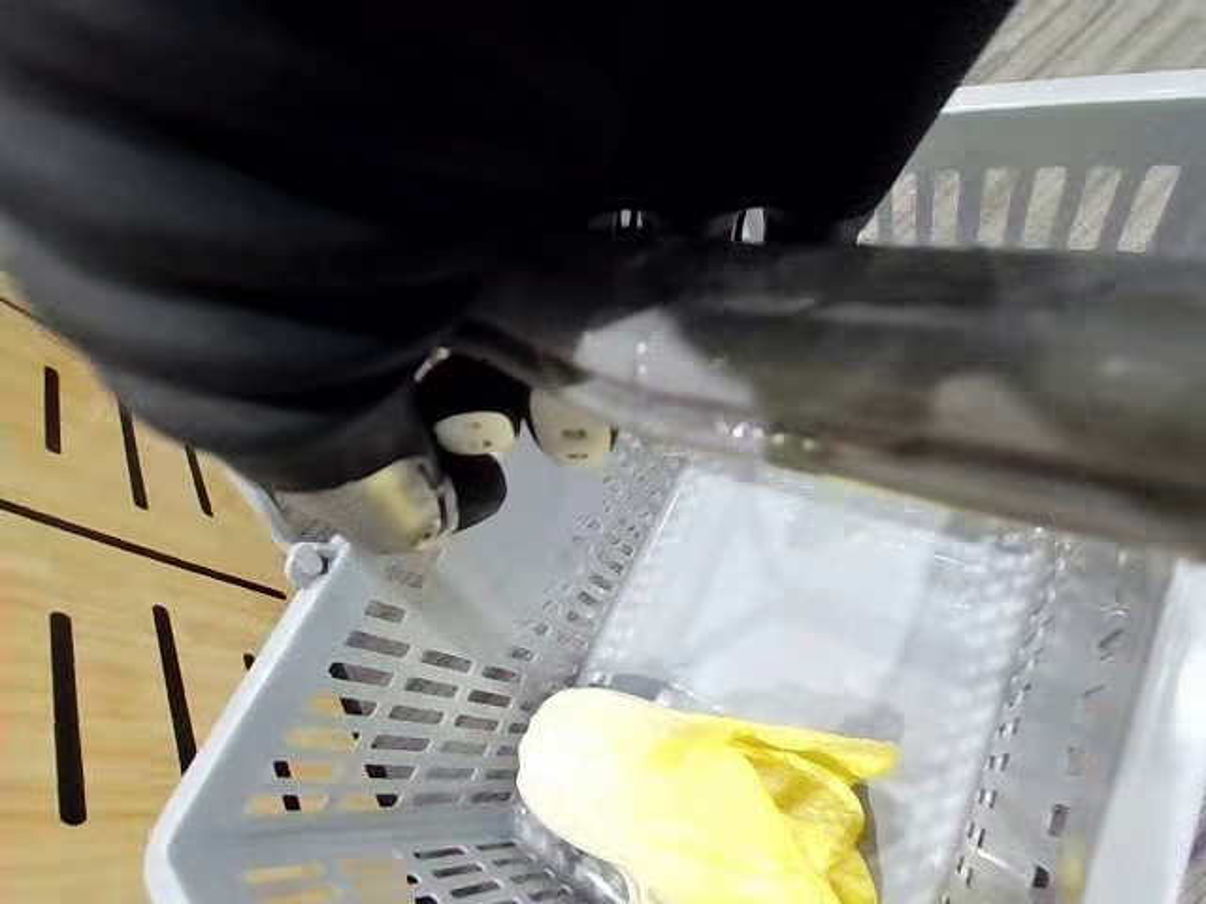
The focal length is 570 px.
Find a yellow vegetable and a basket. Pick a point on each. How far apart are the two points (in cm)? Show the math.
Yellow vegetable: at (713, 808), depth: about 25.3 cm
Basket: at (1027, 660), depth: about 27.1 cm
Difference in the image plane: about 16.6 cm
Depth difference = 27.1 - 25.3 = 1.8 cm
Total distance = sqrt(difference in the image plane^2 + depth difference^2) = sqrt(16.6^2 + 1.8^2) = 16.7 cm
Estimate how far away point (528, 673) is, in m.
0.33
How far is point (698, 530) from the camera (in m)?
0.38
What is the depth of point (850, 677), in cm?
30.7
